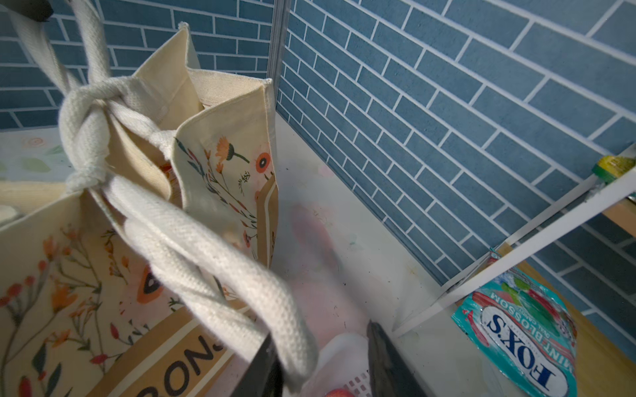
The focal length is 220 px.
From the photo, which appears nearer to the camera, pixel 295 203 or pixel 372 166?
pixel 295 203

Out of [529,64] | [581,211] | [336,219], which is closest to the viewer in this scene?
[581,211]

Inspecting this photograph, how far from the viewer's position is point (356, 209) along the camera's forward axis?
0.584m

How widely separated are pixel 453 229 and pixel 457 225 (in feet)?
0.046

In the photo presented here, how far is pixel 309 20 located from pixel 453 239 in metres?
0.629

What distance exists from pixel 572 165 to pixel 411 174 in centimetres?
24.7

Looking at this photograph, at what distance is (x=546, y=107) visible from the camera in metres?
0.330

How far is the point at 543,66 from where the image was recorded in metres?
0.320

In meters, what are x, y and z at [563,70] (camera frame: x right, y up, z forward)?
(0.328, 0.178, 0.308)

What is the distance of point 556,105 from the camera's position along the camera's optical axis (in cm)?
32.2

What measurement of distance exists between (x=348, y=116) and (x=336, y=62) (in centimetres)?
12.8

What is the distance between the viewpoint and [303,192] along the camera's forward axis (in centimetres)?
56.1

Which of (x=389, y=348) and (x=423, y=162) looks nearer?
(x=389, y=348)

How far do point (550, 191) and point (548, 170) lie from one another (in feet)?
0.103

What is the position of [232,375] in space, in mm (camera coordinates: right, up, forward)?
(-108, -186, 265)

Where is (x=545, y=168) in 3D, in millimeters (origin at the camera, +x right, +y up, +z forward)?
(346, 59, 351)

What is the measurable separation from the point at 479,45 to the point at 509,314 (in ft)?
1.242

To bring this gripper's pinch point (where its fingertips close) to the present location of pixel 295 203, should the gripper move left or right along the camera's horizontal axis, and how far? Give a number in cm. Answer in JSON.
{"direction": "left", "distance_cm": 6.4}

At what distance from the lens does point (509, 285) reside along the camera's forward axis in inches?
11.39

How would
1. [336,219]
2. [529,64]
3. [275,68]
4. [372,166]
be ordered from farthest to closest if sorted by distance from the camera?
[275,68] → [372,166] → [336,219] → [529,64]

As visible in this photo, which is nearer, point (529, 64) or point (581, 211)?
point (581, 211)

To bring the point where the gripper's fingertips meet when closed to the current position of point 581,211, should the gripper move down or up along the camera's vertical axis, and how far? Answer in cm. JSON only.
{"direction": "up", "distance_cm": 4.8}

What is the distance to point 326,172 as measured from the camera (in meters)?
0.645

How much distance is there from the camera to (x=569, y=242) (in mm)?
357

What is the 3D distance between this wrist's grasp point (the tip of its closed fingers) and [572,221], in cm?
24.4

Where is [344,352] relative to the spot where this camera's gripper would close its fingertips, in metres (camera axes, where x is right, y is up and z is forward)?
(0.027, -0.114, 0.179)

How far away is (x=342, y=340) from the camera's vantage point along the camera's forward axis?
269 mm
